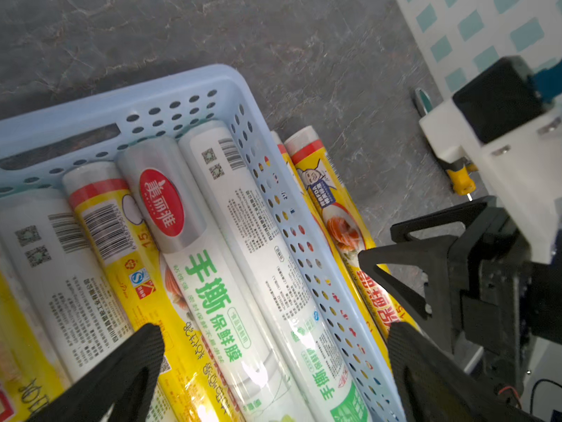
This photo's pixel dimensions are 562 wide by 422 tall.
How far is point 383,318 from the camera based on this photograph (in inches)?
10.20

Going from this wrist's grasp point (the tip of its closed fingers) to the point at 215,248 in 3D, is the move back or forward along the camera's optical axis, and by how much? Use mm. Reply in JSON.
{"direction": "forward", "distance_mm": 87}

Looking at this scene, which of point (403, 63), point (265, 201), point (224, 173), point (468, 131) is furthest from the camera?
point (403, 63)

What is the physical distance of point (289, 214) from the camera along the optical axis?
197 millimetres

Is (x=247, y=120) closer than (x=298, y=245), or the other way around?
(x=247, y=120)

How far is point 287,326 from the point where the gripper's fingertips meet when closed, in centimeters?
11.0

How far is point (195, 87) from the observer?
0.160 metres

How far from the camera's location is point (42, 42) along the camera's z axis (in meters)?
0.197

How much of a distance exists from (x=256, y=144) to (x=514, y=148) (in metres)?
0.155

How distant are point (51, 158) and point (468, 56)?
1.954 ft

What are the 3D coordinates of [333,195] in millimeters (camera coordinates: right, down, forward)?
(53, -15, 244)

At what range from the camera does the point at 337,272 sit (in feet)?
0.599

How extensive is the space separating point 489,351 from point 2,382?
239 millimetres

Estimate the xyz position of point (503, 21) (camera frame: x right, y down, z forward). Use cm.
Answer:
(34.5, -27.5, 37.5)

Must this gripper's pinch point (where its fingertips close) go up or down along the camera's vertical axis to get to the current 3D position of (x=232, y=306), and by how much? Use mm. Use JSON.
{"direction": "down", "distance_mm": 20}

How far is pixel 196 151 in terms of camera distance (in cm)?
19.2

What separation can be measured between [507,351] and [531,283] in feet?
0.111

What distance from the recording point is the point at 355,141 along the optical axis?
317mm

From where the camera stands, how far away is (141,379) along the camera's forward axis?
8.4 cm

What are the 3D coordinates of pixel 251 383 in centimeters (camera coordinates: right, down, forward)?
(-2.3, 12.3, 18.2)

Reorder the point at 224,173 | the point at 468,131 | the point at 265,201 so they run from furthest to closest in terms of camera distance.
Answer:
1. the point at 265,201
2. the point at 224,173
3. the point at 468,131

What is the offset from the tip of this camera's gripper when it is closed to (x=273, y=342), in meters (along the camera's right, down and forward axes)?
(-0.003, 0.051, 0.096)

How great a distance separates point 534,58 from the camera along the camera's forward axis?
1.206 ft

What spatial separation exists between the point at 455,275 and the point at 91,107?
0.742ft

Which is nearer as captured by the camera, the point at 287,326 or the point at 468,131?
the point at 468,131

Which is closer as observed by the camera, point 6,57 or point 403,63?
point 6,57

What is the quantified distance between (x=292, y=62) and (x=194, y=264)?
0.260 metres
